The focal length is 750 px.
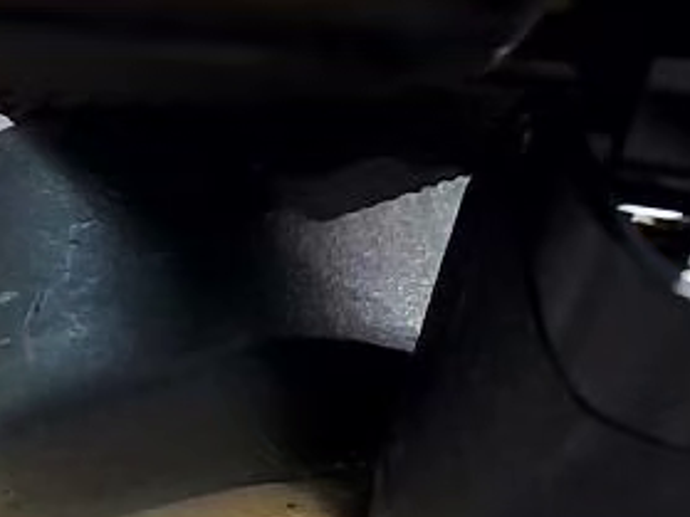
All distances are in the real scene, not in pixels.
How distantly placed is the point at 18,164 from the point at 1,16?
0.136ft

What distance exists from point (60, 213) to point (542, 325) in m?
0.059

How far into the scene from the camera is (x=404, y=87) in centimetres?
6.6

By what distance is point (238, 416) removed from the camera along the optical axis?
0.085 meters

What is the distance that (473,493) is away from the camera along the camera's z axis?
0.233 ft

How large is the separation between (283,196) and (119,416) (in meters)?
0.031

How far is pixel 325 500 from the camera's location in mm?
94

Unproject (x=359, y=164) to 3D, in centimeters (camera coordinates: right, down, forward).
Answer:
(0.1, -1.0, 8.2)

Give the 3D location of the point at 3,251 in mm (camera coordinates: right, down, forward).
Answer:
(-43, -1, 92)

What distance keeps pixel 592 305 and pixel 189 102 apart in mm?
36

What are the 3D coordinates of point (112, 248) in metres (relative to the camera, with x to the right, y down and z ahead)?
(-0.027, -0.001, 0.086)

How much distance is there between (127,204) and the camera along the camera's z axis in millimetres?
87

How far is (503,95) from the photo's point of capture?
67 mm

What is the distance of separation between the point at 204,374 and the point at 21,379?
2.3 cm

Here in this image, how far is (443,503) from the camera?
7.4 cm

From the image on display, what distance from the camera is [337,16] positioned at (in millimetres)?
55

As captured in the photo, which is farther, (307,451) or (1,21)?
(307,451)

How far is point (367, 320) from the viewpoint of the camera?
83 millimetres

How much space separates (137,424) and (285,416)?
0.056ft
